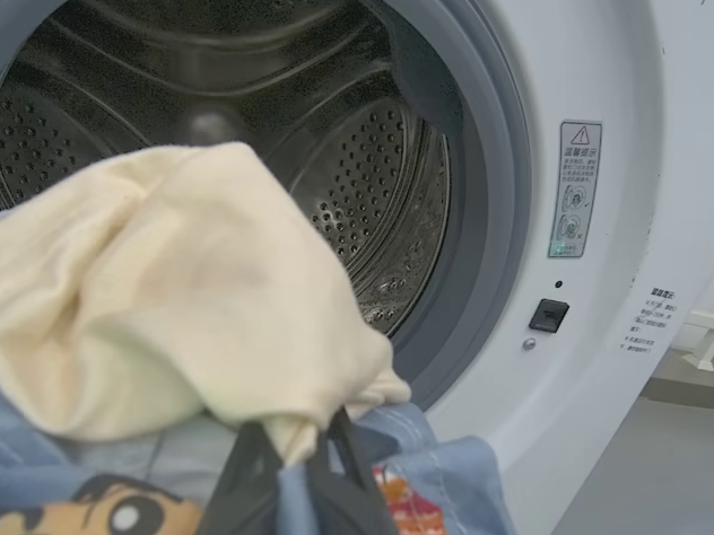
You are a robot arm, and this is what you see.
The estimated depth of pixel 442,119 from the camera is 35.0cm.
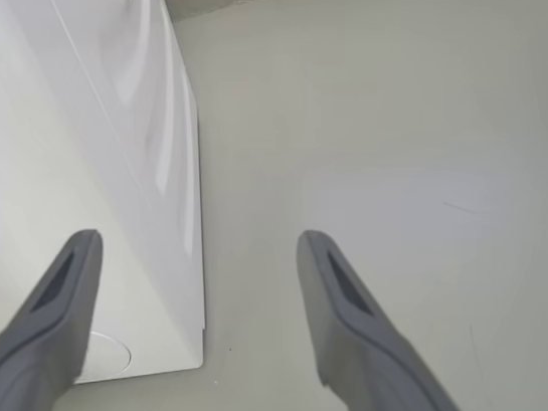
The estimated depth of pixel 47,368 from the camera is 6.8cm.
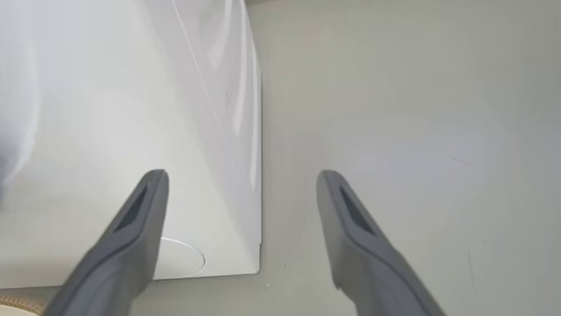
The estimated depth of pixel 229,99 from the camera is 39.2cm.
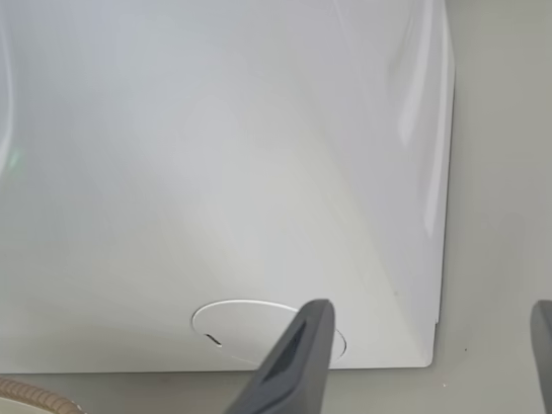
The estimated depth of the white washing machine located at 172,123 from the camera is 21.5cm.
